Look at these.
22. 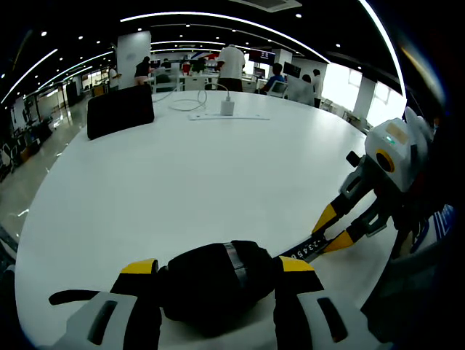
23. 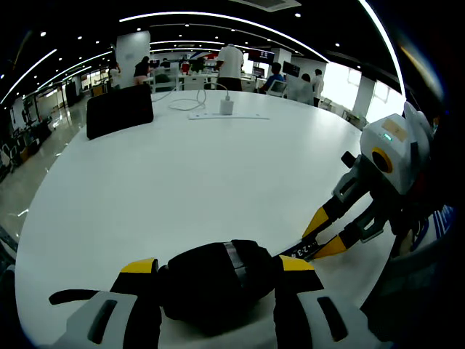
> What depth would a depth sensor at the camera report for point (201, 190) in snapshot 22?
From the lens, point (201, 190) in snapshot 22 is about 230 millimeters away.
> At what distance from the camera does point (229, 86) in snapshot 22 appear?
The distance between the camera and point (229, 86) in snapshot 22 comes out to 2216 millimeters.
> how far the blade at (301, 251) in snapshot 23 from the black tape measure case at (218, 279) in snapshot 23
The blade at (301, 251) in snapshot 23 and the black tape measure case at (218, 279) in snapshot 23 sit about 135 millimeters from each other.
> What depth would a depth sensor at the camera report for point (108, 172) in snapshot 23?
The camera is separated from point (108, 172) in snapshot 23 by 235 millimeters.
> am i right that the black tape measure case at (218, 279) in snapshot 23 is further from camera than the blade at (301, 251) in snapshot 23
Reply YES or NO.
NO
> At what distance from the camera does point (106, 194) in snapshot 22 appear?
The camera is separated from point (106, 194) in snapshot 22 by 199 millimeters.
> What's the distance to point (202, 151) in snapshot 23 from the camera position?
The distance between the camera and point (202, 151) in snapshot 23 comes out to 310 millimeters.
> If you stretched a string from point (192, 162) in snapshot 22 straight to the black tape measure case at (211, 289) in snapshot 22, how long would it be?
In the real scene, point (192, 162) in snapshot 22 and the black tape measure case at (211, 289) in snapshot 22 are separated by 241 millimeters, point to point.
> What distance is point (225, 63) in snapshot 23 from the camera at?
Point (225, 63) in snapshot 23 has a depth from the camera of 2005 millimeters.
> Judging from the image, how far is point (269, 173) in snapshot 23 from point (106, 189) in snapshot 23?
The distance of point (269, 173) in snapshot 23 from point (106, 189) in snapshot 23 is about 290 millimeters.
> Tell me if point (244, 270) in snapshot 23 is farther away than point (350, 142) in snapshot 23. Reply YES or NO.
NO
